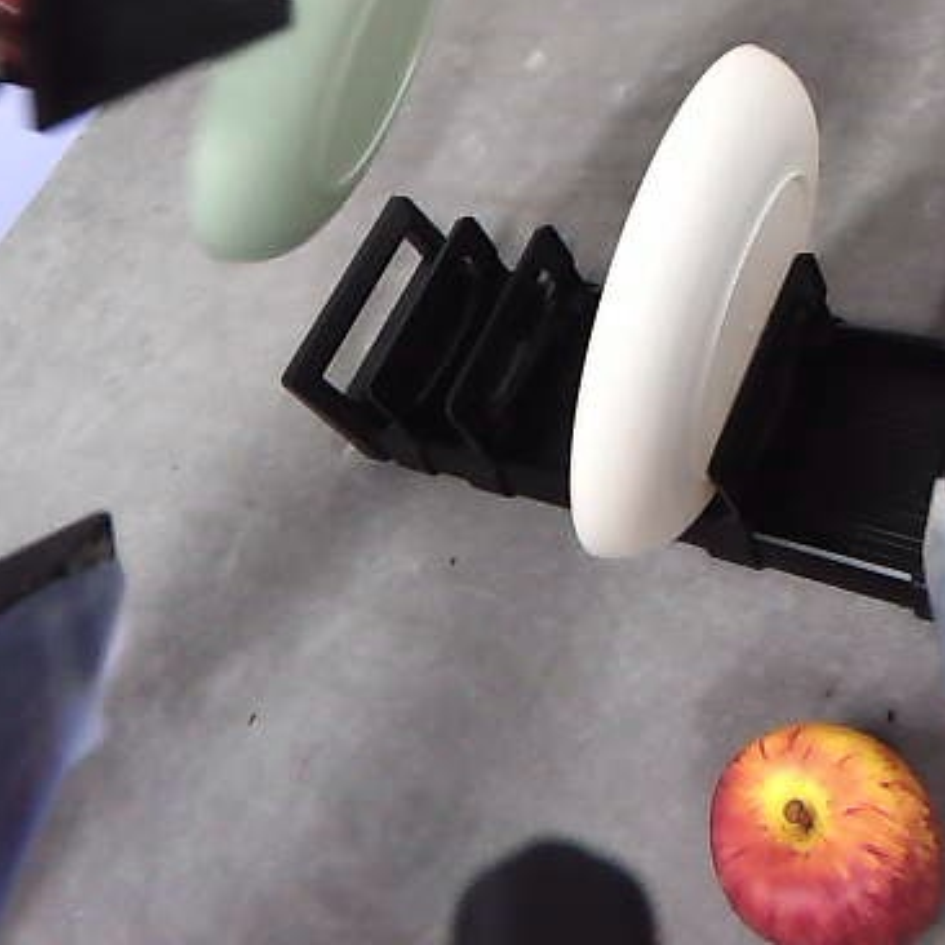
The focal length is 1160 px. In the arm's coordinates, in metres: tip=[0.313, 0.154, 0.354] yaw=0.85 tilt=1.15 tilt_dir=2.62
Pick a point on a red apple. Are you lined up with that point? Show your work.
Red apple: at (822, 837)
Going straight down, the gripper lands: below the picture
Gap right in the picture ≈ 0.036 m
Gap up in the picture ≈ -0.051 m (measured in the arm's xy plane; from this camera angle, the point appears above the landing spot)
Picture right, in the arm's axes = (cos(yaw), sin(yaw)) = (cos(0.85), sin(0.85)) = (0.660, 0.751)
Picture up, in the arm's axes = (-sin(yaw), cos(yaw)) = (-0.751, 0.660)
Move = gap right × picture right + gap up × picture up = 0.036 × (0.660, 0.751) + (-0.051) × (-0.751, 0.660) = (0.062, -0.007) m
Target = tip + move = (0.313, 0.154) + (0.062, -0.007) = (0.375, 0.147) m
Length of the move = √(0.062² + (-0.007)²) = 0.062 m
Lined up (within 0.02 m)? 0.062 ≥ 0.02, so no
